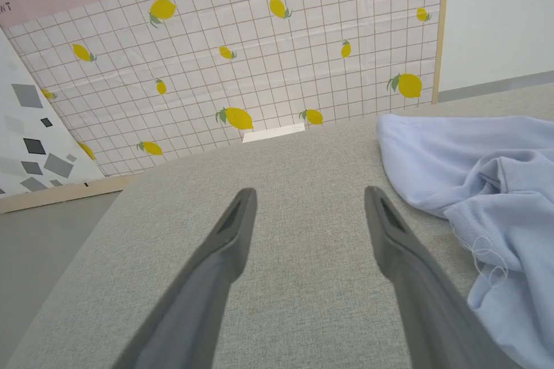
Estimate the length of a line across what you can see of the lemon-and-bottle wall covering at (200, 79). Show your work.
True span ≈ 126.5 cm
Edges: (35, 79), (433, 79)
Apparent span = 433 − 35 = 398 px
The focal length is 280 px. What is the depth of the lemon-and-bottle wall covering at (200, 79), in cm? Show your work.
Depth = focal length × true span ÷ apparent span = 280 × 126.5 ÷ 398 = 89.0 cm
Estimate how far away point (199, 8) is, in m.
0.743
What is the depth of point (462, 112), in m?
0.395
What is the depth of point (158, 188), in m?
0.397
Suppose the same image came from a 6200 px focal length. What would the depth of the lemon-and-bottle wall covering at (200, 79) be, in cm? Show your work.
Depth = focal length × true span ÷ apparent span = 6200 × 126.5 ÷ 398 = 1970.6 cm
